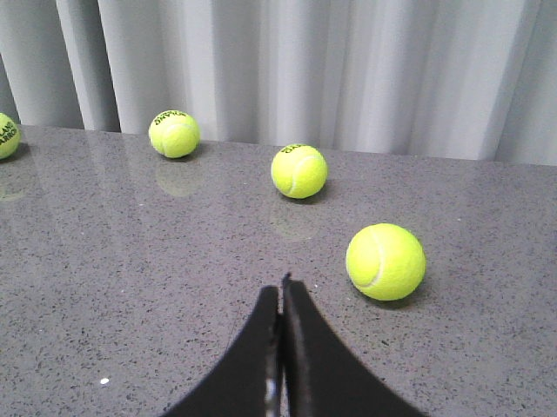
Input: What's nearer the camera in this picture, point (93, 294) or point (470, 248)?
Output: point (93, 294)
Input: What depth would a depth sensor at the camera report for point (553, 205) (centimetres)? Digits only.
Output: 52.5
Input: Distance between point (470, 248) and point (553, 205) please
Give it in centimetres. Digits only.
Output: 15.9
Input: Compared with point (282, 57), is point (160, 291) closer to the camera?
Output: yes
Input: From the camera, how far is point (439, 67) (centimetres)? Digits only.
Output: 61.4
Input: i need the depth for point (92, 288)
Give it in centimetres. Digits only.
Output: 39.0
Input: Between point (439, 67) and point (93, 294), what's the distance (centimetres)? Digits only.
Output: 53.2
